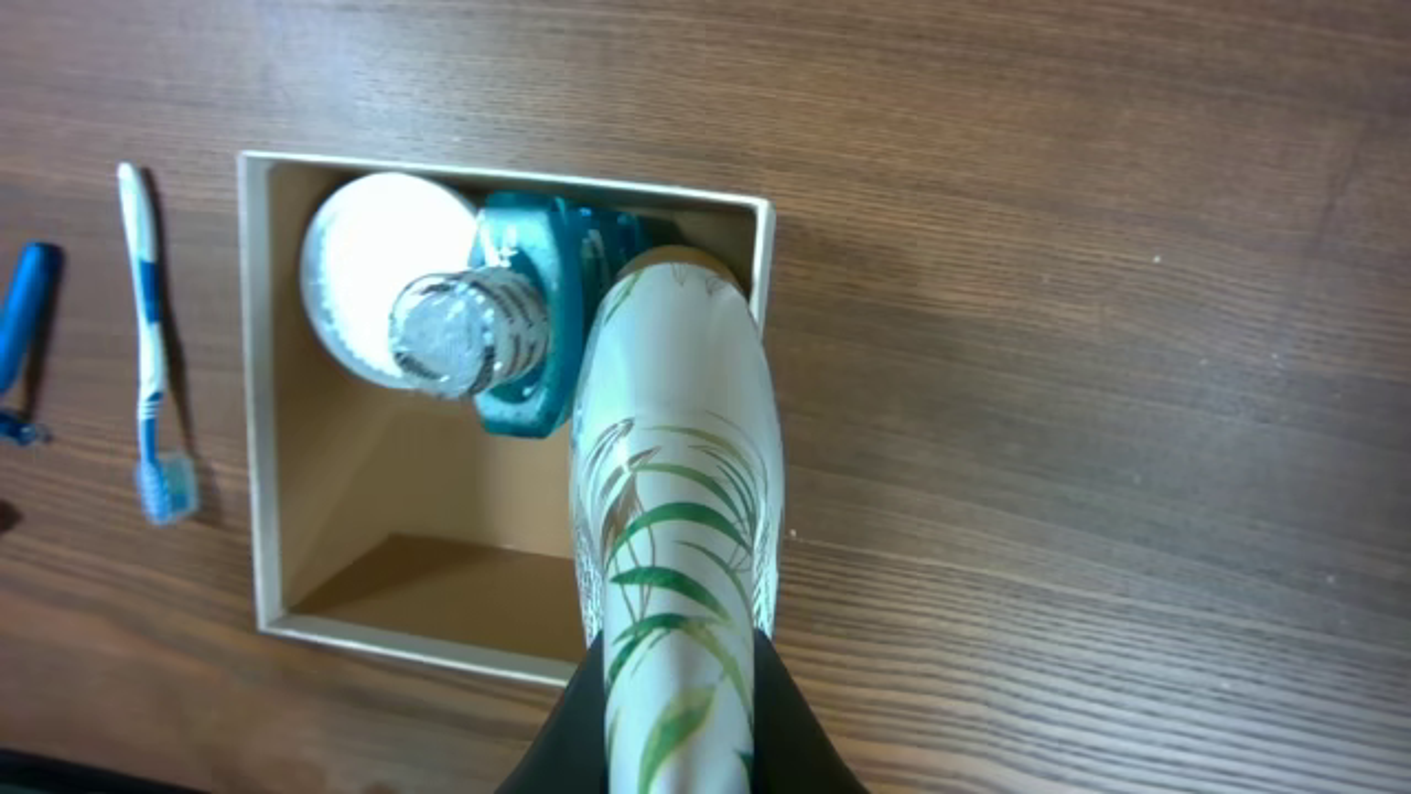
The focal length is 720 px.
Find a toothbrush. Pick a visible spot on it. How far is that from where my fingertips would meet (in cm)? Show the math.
Where the fingertips would meet: pixel (697, 657), depth ≈ 9.5 cm
Toothbrush: pixel (168, 492), depth ≈ 37.6 cm
Forward = object depth − fingertip depth = 37.6 − 9.5 = 28.1 cm
Right of the fingertips ≈ -28.2 cm
Down from the fingertips ≈ 1.7 cm
Total distance = √(forward² + right² + down²) = √(28.1² + (-28.2)² + 1.7²) = 39.8 cm
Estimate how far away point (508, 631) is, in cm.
30.5
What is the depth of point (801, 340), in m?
0.335
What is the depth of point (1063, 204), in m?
0.309
